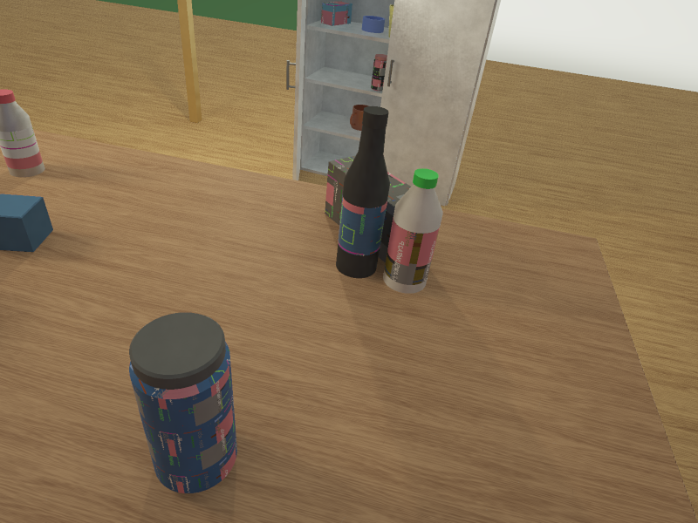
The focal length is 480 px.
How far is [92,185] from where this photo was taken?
0.82 metres

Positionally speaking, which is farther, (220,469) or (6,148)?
(6,148)

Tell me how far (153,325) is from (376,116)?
13.53 inches

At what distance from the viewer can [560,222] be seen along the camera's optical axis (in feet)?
7.12

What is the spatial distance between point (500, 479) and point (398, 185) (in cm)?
41.8

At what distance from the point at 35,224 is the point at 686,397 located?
5.423 feet

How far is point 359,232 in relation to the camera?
0.64 meters

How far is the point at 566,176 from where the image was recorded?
2591mm

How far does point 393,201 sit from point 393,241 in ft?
0.22

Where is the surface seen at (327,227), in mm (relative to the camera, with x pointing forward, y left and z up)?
(782, 35, 55)

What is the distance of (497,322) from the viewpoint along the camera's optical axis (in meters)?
0.63

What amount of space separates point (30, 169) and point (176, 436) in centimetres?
68.0

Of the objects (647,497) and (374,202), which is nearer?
(647,497)

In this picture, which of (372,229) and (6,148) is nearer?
(372,229)

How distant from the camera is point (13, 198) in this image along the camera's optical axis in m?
0.66

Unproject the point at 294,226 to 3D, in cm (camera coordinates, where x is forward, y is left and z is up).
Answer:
(77.7, 8.8, 5.7)

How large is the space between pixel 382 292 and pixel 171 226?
1.132 feet

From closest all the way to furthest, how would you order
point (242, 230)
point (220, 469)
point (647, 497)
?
point (220, 469) → point (647, 497) → point (242, 230)

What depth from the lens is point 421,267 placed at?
2.110ft

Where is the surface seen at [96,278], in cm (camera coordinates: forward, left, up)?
(63.0, 33.1, -2.2)

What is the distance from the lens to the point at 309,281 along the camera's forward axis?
26.23 inches

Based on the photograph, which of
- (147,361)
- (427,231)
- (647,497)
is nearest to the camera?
(147,361)

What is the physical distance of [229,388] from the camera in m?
0.38
